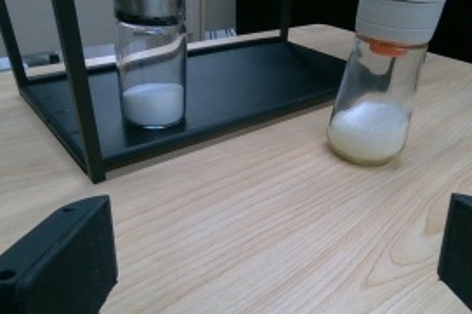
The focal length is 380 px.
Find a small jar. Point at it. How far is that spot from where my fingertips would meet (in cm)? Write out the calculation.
Where the fingertips would meet: at (270, 211), depth: about 11.2 cm
Small jar: at (150, 44), depth: about 29.7 cm
Ahead = object depth - fingertip depth = 29.7 - 11.2 = 18.5 cm
Right of the fingertips: about -7.7 cm
Down from the fingertips: about -12.1 cm
Straight-line distance = sqrt(ahead^2 + right^2 + down^2) = sqrt(18.5^2 + (-7.7)^2 + (-12.1)^2) = 23.4 cm
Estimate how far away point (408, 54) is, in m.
0.272
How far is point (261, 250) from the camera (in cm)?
23.0
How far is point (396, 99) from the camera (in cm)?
29.0
